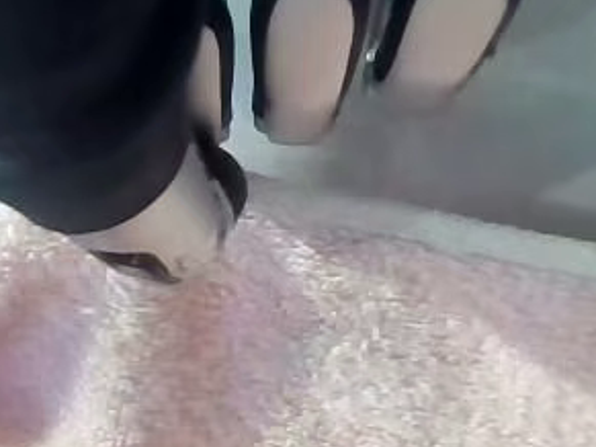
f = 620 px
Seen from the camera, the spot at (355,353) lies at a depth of 127 millimetres.
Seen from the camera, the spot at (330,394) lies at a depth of 127 millimetres.
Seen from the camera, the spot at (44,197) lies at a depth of 72 millimetres.
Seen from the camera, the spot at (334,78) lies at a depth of 106 millimetres.
